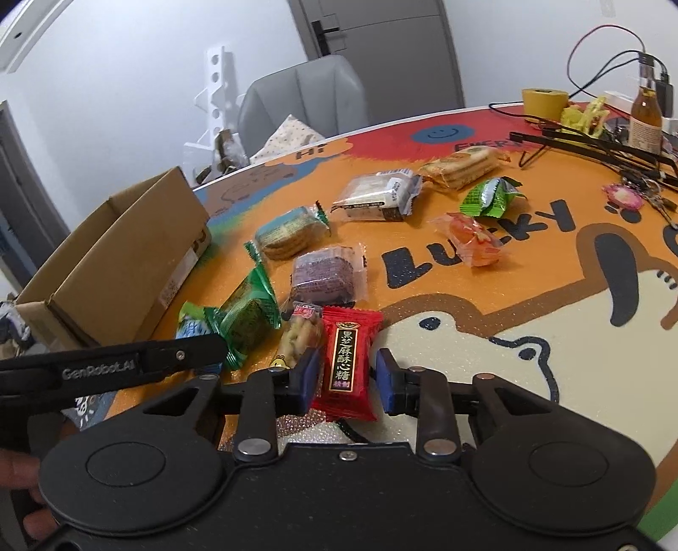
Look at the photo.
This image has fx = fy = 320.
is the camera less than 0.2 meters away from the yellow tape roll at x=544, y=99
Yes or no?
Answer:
no
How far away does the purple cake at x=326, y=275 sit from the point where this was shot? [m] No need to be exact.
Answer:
0.21 meters
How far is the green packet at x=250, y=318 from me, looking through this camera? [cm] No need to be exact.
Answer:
20 centimeters
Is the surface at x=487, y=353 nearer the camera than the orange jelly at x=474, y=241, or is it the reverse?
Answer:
the surface at x=487, y=353
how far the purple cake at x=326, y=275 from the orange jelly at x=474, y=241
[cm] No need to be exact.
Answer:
10 centimeters
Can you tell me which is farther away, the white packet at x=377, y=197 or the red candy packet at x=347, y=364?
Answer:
the white packet
